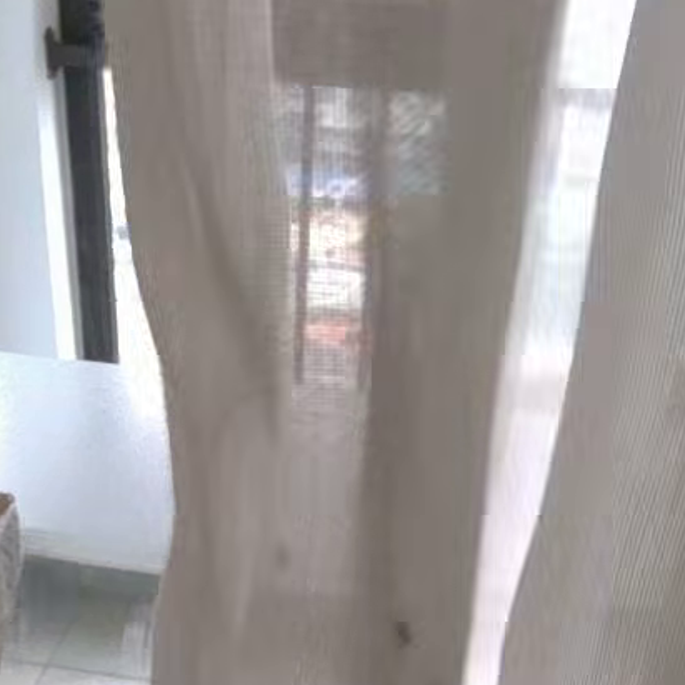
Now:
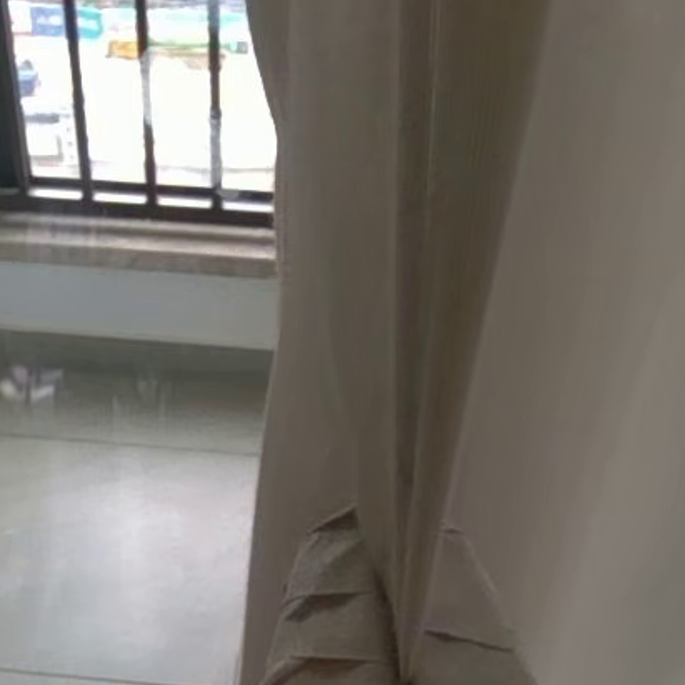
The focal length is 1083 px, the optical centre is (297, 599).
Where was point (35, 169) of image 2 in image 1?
[129, 421]
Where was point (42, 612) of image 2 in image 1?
out of view
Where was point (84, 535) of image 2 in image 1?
out of view
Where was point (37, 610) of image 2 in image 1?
out of view
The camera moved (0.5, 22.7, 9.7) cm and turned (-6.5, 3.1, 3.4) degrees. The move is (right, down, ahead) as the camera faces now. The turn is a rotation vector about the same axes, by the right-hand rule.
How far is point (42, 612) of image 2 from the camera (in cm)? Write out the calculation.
Match in image 1: out of view, so can't triangulate
Estimated depth ≈ 164.1 cm
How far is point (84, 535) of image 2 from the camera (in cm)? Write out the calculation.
Match in image 1: out of view, so can't triangulate
Estimated depth ≈ 176.2 cm
